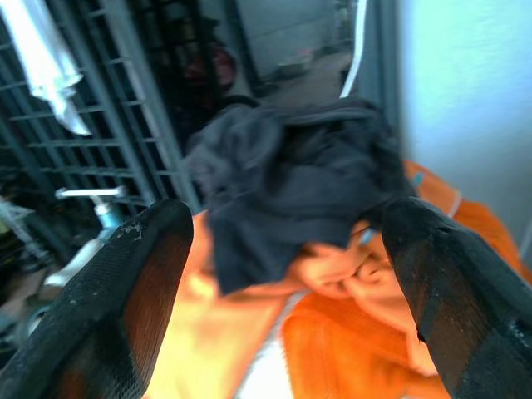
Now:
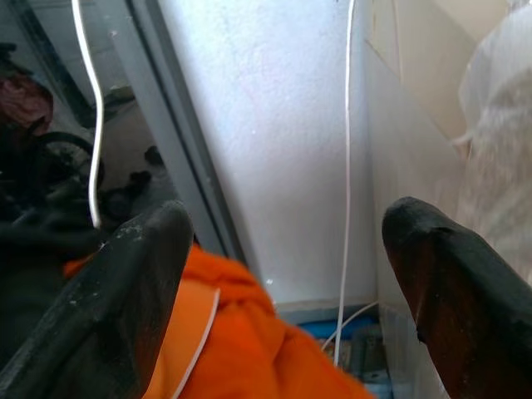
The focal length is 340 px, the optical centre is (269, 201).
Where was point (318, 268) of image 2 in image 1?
hidden
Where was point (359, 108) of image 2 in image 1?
out of view
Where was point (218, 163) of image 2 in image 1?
[404, 131]
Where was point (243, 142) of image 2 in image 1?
[436, 114]
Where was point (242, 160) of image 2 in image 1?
[428, 132]
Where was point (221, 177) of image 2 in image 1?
[402, 145]
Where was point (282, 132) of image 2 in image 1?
[479, 109]
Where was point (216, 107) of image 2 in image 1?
[419, 78]
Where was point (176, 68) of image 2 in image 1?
[395, 38]
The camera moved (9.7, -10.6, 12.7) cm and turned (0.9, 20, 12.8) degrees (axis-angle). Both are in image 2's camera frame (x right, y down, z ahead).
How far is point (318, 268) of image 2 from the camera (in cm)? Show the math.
Same point in image 1: hidden, so can't triangulate
Depth ≈ 89.0 cm
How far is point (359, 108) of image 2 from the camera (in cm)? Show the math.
Same point in image 1: out of view, so can't triangulate
Depth ≈ 63.1 cm
